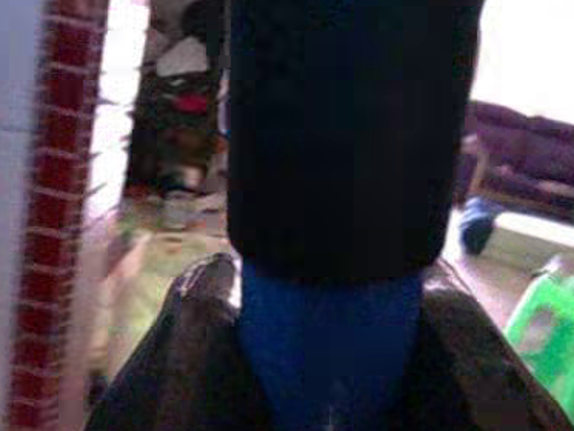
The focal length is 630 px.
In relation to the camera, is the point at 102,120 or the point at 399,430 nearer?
the point at 399,430

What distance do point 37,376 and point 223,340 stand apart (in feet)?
2.723

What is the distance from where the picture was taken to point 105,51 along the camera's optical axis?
27.53 inches

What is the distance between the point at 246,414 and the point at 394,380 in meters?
0.017

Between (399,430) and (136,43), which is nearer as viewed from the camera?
(399,430)

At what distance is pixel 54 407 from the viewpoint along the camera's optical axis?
0.819 metres

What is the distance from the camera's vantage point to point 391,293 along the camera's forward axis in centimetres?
6.3

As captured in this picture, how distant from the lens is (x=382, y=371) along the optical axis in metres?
0.067

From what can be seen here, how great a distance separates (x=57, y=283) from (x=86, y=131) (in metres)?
0.197

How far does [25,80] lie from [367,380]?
2.429 ft

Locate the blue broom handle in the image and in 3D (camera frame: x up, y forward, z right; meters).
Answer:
[323,362], at (-0.015, 0.064, 0.004)

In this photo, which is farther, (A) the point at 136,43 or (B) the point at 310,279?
(A) the point at 136,43

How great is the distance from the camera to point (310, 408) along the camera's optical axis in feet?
0.218

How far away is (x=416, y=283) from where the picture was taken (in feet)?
0.213

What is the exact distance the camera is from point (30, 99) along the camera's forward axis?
28.37 inches

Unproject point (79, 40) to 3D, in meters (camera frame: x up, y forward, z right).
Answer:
(0.194, 0.695, -0.231)

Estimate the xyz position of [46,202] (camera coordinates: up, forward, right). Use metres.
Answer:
(0.016, 0.744, -0.290)

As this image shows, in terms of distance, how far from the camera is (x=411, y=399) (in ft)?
0.229
